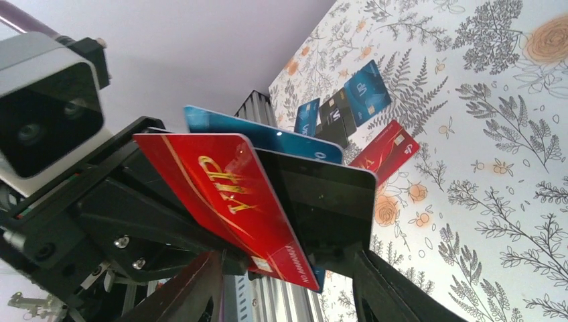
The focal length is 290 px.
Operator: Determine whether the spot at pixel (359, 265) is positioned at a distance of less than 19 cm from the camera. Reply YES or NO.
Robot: YES
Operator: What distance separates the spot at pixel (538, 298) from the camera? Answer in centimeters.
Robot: about 18.9 cm
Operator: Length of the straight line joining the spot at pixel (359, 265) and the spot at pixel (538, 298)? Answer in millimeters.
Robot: about 184 mm
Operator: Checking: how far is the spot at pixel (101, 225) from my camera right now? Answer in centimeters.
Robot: about 13.2 cm
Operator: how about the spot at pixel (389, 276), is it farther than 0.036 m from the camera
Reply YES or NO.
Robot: YES
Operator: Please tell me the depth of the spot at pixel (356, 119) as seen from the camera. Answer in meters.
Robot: about 0.377 m
